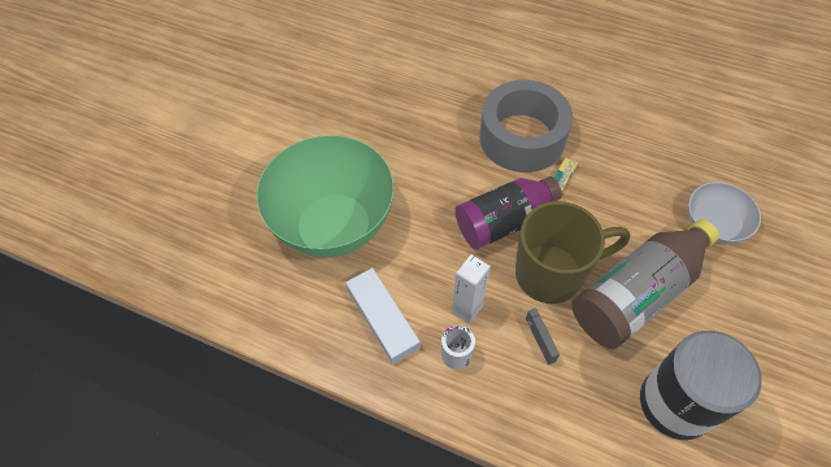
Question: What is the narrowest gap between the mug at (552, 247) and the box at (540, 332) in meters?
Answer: 0.018 m

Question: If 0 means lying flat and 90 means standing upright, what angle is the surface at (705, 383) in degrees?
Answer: 0 deg

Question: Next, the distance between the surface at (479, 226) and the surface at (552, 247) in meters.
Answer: 0.099 m

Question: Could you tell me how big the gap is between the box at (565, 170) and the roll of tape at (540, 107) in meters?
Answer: 0.007 m

